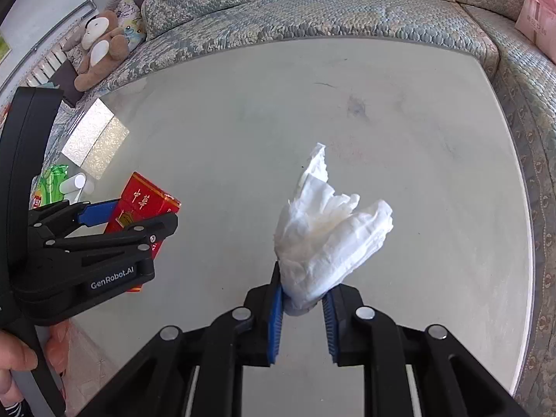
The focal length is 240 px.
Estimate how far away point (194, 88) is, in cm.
40.4
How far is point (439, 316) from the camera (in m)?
0.176
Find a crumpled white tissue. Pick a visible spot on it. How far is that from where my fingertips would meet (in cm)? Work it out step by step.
Where the fingertips would meet: pixel (306, 276), depth ≈ 12.9 cm
Crumpled white tissue: pixel (331, 237), depth ≈ 9.3 cm
Forward = object depth − fingertip depth = 9.3 − 12.9 = -3.6 cm
Right of the fingertips ≈ 1.0 cm
Down from the fingertips ≈ -2.6 cm
Straight-line distance = √(forward² + right² + down²) = √((-3.6)² + 1.0² + (-2.6)²) = 4.6 cm
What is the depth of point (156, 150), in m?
0.344
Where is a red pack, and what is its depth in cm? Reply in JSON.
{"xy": [143, 204], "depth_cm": 16.0}
